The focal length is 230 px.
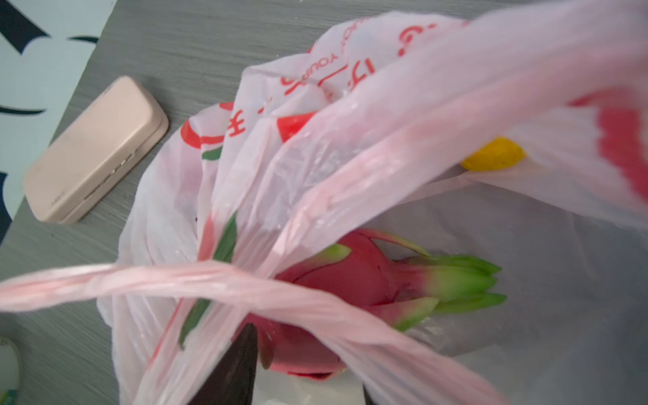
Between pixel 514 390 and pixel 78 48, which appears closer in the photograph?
pixel 514 390

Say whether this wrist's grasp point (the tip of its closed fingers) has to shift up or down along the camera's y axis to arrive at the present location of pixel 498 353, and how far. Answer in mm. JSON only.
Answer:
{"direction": "down", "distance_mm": 49}

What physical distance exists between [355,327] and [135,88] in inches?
11.90

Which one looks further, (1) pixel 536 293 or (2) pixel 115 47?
(2) pixel 115 47

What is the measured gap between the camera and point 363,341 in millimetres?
66

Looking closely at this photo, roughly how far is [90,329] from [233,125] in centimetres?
26.7

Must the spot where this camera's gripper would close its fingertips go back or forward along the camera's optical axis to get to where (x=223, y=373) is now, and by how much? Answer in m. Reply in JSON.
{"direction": "back", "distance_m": 0.029}

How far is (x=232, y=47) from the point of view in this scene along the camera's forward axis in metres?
0.264

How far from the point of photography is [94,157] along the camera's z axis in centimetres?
23.4

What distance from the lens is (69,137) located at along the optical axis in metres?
0.244

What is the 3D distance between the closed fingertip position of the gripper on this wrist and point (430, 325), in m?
0.127

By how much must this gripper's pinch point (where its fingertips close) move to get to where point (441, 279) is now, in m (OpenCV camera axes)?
(0.087, -0.004, 0.054)

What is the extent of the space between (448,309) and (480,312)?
0.023 m

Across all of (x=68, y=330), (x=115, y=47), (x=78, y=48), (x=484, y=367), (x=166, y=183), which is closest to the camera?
(x=166, y=183)

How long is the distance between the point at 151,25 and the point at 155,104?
132 mm

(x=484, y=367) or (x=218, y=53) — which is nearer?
(x=484, y=367)

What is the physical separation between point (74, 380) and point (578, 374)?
0.425m

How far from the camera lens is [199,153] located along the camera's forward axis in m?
0.136

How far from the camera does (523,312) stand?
0.536 ft

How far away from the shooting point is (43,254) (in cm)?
26.3

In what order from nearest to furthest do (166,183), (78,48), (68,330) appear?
(166,183) → (68,330) → (78,48)

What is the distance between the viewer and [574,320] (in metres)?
0.157

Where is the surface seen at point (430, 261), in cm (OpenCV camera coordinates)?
(8.6, 3.8, 16.2)

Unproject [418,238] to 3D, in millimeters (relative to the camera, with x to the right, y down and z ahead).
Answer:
(89, 27, 186)

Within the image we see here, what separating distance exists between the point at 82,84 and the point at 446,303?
482mm

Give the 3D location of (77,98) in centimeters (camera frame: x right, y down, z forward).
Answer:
(-30.9, -13.3, 30.2)

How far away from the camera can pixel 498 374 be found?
0.523 ft
